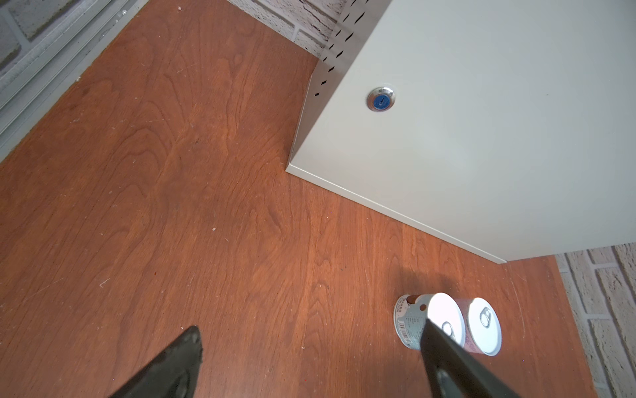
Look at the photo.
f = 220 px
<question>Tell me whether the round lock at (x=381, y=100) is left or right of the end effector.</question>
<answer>right</answer>
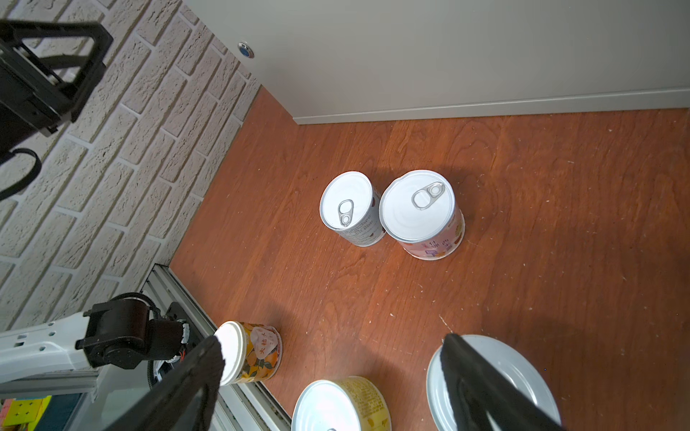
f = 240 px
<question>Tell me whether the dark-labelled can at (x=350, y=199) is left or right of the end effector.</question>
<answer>right</answer>
